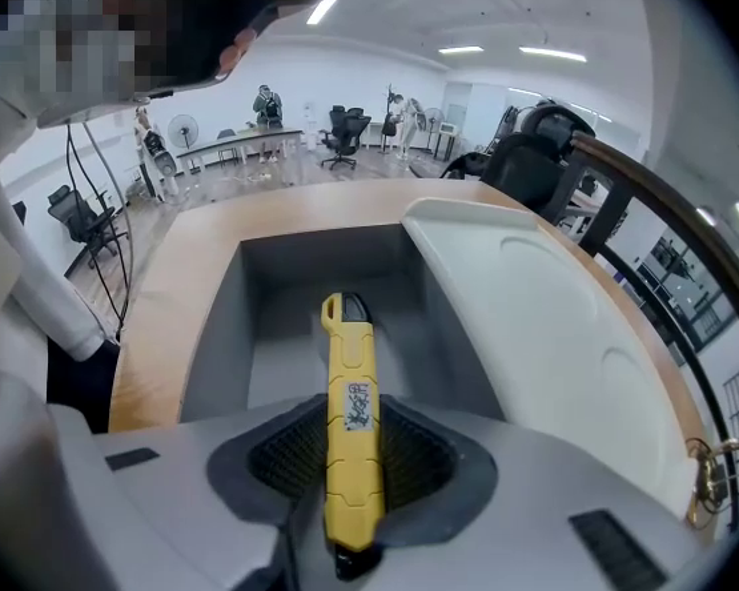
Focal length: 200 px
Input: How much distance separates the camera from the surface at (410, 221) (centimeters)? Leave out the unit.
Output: 13.1
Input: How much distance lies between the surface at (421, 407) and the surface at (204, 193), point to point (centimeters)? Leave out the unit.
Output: 392.1
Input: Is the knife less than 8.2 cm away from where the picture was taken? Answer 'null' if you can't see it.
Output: No.
